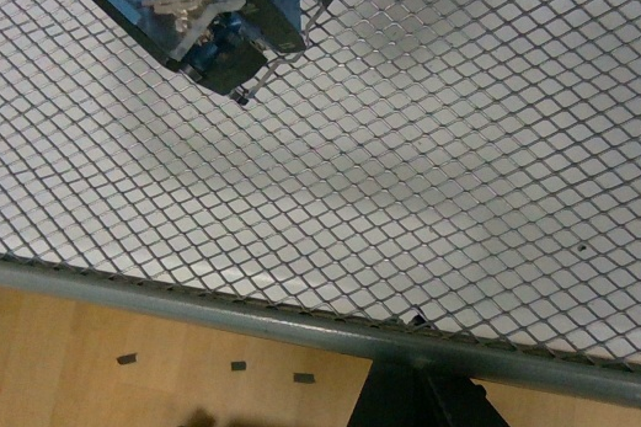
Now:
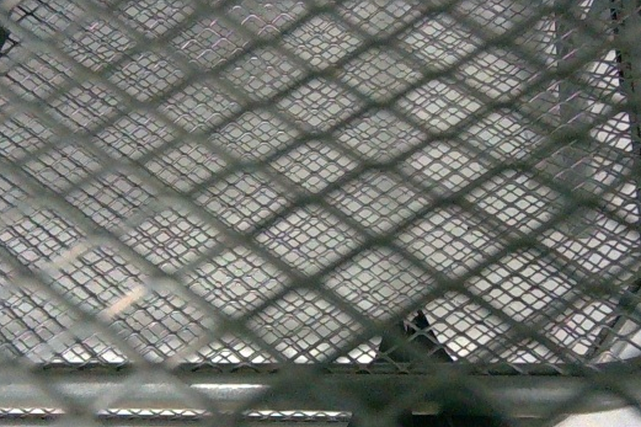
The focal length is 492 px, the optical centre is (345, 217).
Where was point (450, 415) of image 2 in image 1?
on the gripper
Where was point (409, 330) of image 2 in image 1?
on the gripper
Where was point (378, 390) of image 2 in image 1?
on the gripper
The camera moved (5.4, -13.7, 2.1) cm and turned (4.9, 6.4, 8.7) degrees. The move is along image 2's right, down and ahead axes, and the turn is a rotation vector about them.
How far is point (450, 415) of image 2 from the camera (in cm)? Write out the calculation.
Match in image 1: it moves with the camera, so can't triangulate
Estimated depth ≈ 7.2 cm
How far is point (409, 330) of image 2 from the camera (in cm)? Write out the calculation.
Match in image 1: it moves with the camera, so can't triangulate
Estimated depth ≈ 9.0 cm
